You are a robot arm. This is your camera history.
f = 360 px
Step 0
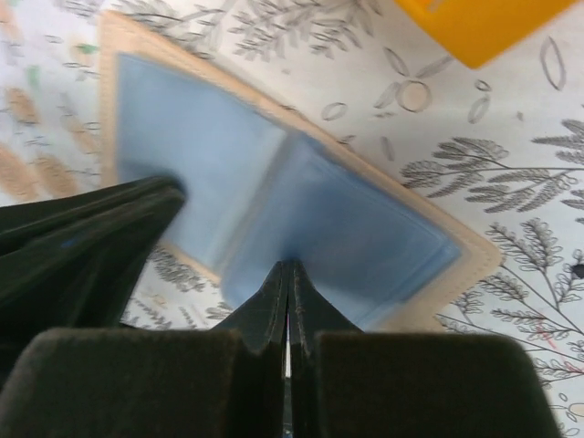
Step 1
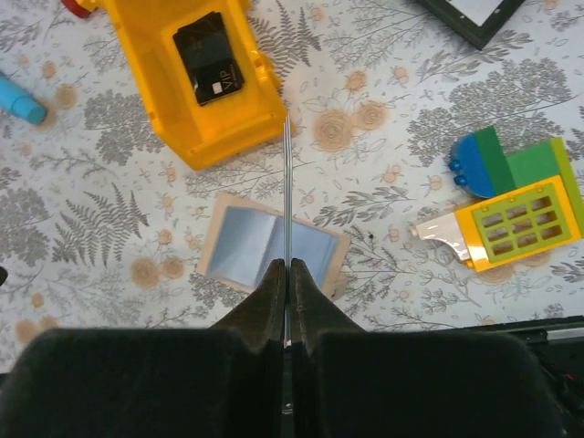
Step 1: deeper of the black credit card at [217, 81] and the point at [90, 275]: The point at [90, 275].
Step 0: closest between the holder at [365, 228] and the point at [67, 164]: The holder at [365, 228].
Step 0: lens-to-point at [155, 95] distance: 6 inches.
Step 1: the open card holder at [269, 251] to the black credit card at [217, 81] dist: 8 inches.
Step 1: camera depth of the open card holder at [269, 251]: 16 inches.
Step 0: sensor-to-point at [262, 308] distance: 4 inches.
